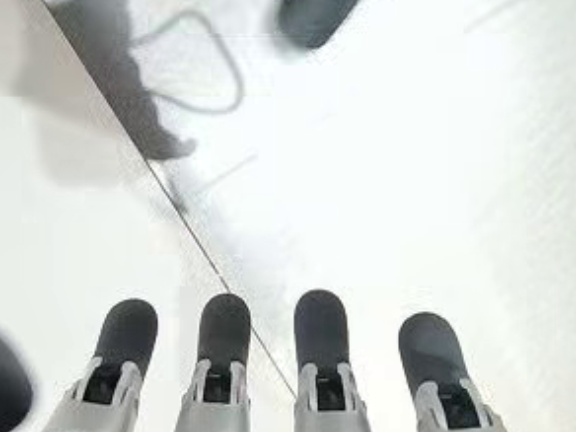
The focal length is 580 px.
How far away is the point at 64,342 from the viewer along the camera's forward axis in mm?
261

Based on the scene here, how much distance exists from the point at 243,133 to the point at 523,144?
0.279m

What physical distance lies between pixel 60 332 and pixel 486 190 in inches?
19.70

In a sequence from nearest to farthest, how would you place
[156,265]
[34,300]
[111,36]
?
[34,300], [156,265], [111,36]

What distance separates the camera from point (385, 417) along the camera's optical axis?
70.2 cm

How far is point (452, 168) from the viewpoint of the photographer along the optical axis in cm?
64.4

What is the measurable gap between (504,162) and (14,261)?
51.8 cm

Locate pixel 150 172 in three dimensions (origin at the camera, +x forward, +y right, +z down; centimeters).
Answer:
(56.7, -13.0, -4.0)

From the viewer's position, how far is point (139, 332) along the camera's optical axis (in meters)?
0.125

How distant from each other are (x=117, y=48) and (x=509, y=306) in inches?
19.45

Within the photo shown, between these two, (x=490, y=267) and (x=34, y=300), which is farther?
(x=490, y=267)

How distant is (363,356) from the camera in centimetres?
68.4

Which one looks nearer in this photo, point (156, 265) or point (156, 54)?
point (156, 265)

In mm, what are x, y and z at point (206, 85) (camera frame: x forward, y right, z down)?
(615, -82, -126)

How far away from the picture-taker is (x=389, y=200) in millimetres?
648

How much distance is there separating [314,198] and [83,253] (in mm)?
346

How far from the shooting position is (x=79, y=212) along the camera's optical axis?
35.9 cm

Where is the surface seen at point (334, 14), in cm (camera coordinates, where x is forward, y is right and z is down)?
(60.7, 4.1, -18.3)

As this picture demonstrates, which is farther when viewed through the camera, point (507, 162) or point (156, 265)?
point (507, 162)

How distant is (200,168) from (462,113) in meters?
0.266

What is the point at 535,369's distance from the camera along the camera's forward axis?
2.275 ft

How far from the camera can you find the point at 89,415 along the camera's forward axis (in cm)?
9.4

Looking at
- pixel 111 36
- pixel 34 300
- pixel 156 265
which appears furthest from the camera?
pixel 111 36
